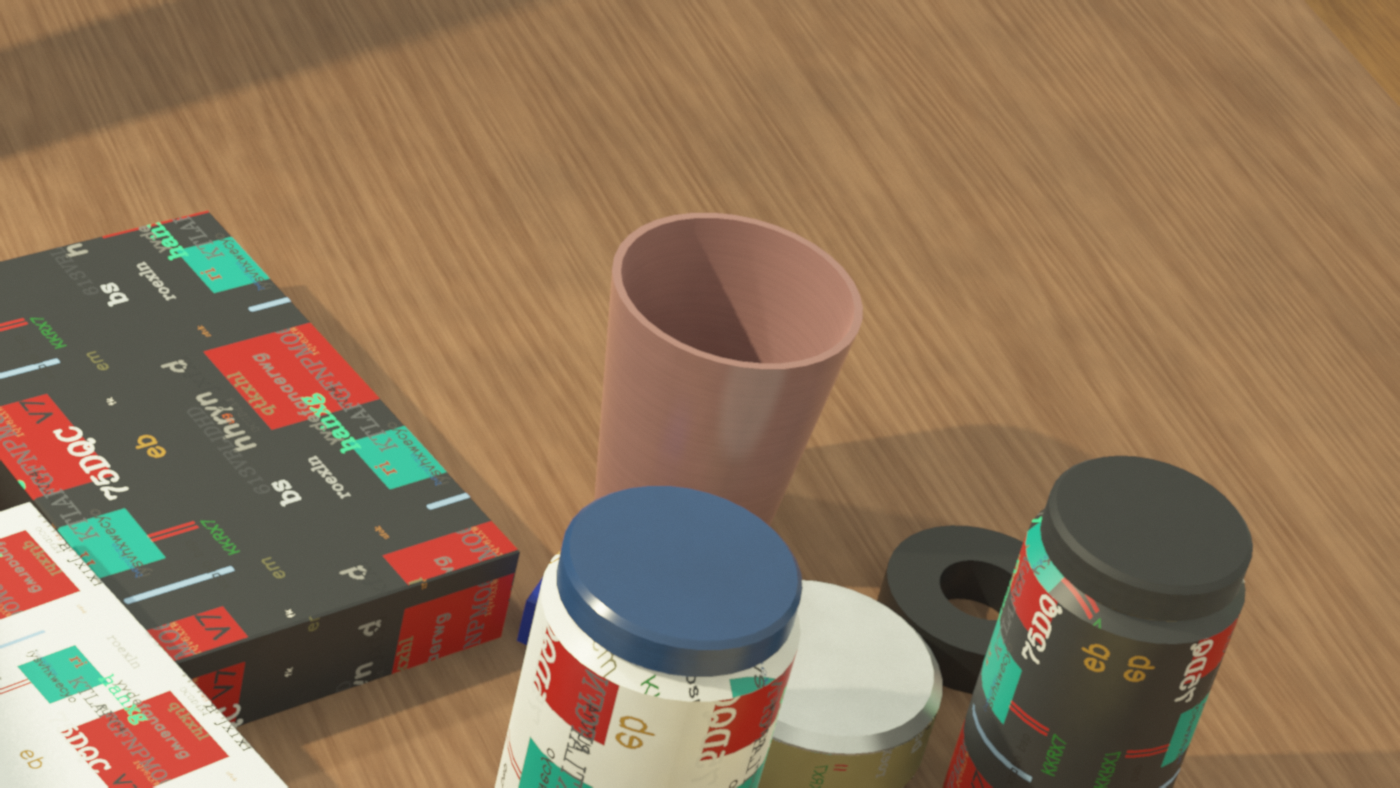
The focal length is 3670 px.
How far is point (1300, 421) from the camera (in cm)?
146.5
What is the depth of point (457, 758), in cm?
121.8
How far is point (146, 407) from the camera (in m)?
1.264
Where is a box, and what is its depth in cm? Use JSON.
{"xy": [233, 472], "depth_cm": 124.6}
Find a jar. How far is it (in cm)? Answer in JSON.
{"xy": [656, 648], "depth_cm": 109.2}
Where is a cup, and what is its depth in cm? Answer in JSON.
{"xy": [706, 397], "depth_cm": 124.7}
